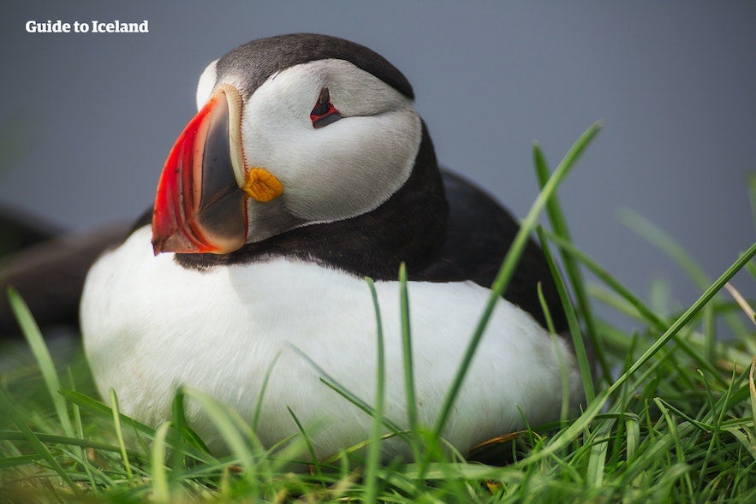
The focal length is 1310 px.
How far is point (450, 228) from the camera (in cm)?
49.5
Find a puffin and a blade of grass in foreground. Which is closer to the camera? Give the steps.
Puffin: at (305, 266), depth ≈ 44.4 cm
Blade of grass in foreground: at (509, 271), depth ≈ 36.5 cm
Compare the depths: 36.5 < 44.4
Answer: blade of grass in foreground
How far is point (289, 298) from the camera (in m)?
0.439
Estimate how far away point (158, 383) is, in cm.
44.1
